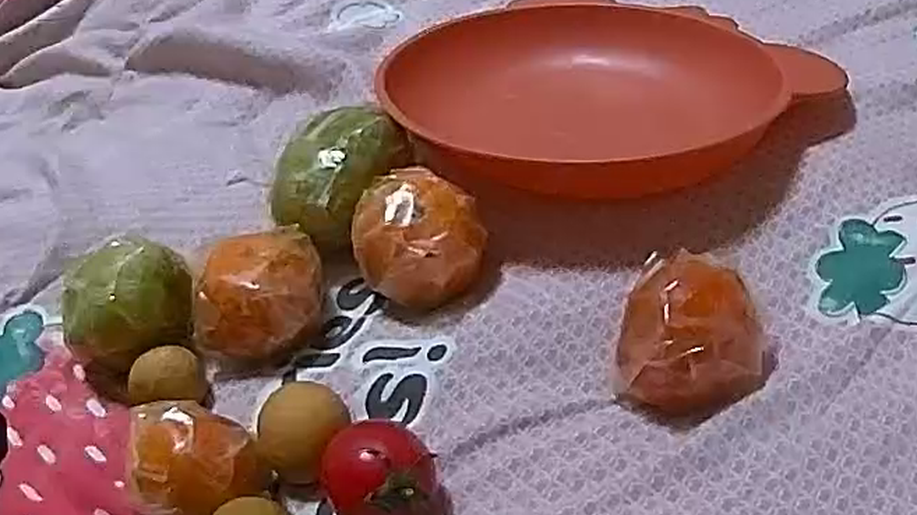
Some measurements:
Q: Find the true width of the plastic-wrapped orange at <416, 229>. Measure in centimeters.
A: Around 4.2 cm, I'd say.
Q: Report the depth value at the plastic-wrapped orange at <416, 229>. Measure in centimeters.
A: Somewhere near 24.8 cm.
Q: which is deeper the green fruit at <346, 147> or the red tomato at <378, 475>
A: The green fruit, I'd say.
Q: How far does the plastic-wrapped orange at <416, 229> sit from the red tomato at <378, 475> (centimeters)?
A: I'd say 8.1 cm.
